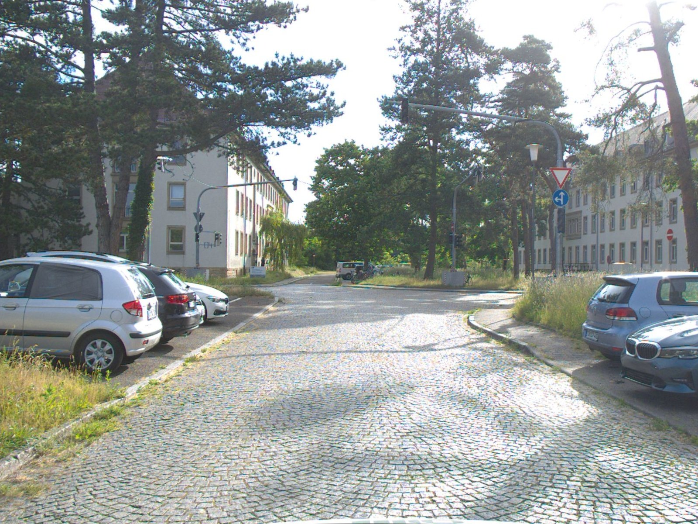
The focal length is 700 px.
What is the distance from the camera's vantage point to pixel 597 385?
31.7 feet

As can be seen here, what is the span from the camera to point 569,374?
10.8m

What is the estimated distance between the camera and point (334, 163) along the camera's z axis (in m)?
67.2

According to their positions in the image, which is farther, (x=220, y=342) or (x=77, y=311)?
(x=220, y=342)

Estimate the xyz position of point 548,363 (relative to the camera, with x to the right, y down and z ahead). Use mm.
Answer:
(3425, 1658, 12017)

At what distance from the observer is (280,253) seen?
78.5 meters

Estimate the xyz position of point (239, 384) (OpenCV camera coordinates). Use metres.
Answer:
(-1.45, 1.54, 9.42)

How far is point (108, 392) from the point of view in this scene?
8194mm

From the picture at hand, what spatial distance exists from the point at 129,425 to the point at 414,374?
4.22 meters

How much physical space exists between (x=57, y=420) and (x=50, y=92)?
2410 centimetres

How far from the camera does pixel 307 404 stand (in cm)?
789

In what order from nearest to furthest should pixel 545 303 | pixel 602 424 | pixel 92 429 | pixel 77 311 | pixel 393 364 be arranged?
pixel 92 429, pixel 602 424, pixel 77 311, pixel 393 364, pixel 545 303

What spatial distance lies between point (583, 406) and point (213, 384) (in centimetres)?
471

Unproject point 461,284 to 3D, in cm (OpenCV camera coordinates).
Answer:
(759, 147, 4716)

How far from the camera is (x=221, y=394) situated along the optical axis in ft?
28.4

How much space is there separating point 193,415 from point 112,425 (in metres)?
0.79

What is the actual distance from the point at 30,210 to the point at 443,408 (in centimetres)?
5776

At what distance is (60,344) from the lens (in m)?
9.61

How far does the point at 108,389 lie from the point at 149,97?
67.9 feet

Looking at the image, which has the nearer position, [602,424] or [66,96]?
[602,424]

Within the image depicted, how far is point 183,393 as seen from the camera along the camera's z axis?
8.94 metres

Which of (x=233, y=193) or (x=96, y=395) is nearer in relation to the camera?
(x=96, y=395)

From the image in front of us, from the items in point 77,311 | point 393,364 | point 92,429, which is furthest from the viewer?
point 393,364
